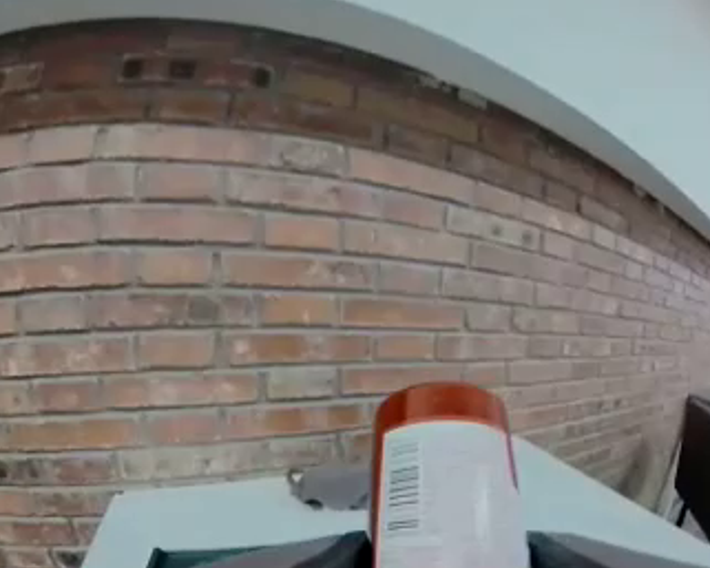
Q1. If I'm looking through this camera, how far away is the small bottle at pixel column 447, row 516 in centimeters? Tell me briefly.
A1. Its depth is about 7.6cm.

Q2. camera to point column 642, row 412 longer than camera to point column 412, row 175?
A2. Yes.

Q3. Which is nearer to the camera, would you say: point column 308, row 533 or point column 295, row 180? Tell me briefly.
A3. It looks like point column 308, row 533 is nearer.

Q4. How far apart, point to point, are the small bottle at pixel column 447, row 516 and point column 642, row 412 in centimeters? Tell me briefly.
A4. Somewhere around 131.1cm.

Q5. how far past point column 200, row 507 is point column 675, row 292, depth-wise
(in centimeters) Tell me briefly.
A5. It's 46.0cm farther away.

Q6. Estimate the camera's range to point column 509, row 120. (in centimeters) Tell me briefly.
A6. 64.0cm or so.

